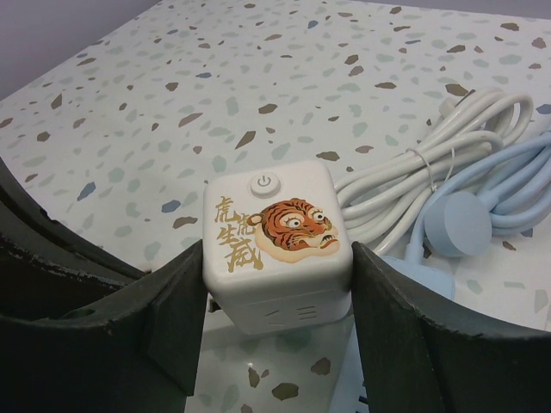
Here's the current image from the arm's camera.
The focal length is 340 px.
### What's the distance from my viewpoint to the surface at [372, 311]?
10.9 centimetres

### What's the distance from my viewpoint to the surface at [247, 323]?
14.7 centimetres

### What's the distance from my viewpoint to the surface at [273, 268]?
12.1 centimetres

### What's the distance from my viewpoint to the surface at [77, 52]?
52.9 centimetres

